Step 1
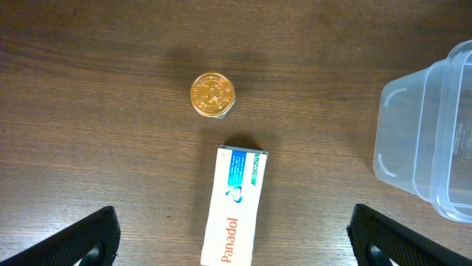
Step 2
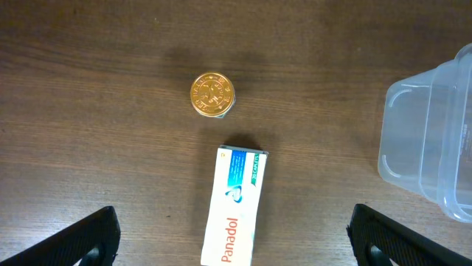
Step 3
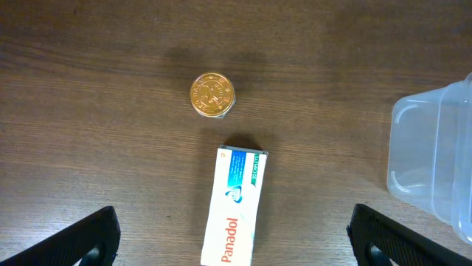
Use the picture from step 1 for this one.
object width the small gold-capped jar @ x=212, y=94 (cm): 4
